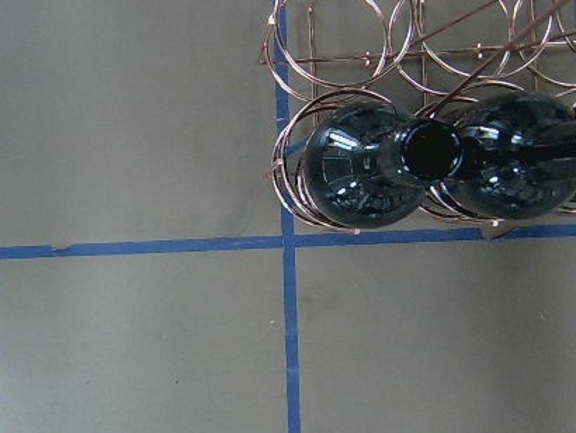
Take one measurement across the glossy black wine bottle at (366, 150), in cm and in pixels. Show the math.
Actual span ≈ 6.7 cm
Edge pixels: (332, 115), (419, 203)
Apparent span = √((419 - 332)² + (203 - 115)²) = 124 px
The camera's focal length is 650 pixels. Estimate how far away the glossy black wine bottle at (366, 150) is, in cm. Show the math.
Distance from the camera = focal length × actual span / apparent span = 650 × 6.7 / 124 = 35.1 cm
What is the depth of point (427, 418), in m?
0.518
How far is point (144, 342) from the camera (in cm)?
52.3
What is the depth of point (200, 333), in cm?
52.2
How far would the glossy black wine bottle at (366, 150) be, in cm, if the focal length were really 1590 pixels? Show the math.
Distance from the camera = focal length × actual span / apparent span = 1590 × 6.7 / 124 = 85.9 cm
